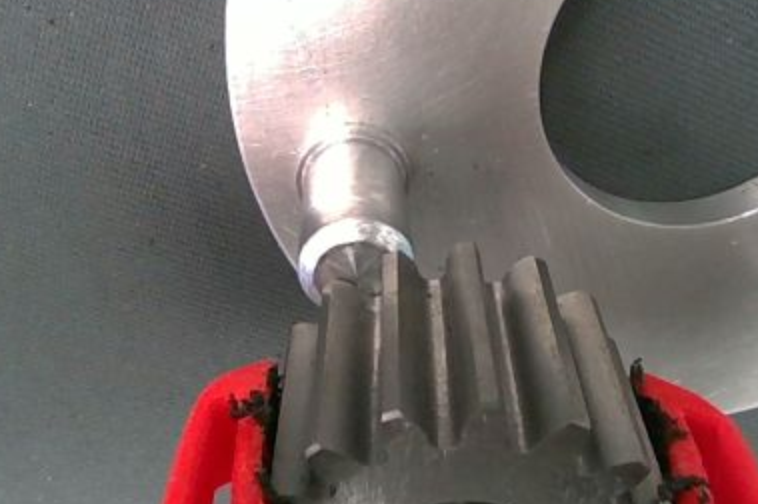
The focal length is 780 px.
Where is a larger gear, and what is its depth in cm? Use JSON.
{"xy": [467, 463], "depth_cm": 7.3}
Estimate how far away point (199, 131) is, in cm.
12.2
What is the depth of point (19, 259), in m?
0.132
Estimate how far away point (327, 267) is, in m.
0.104
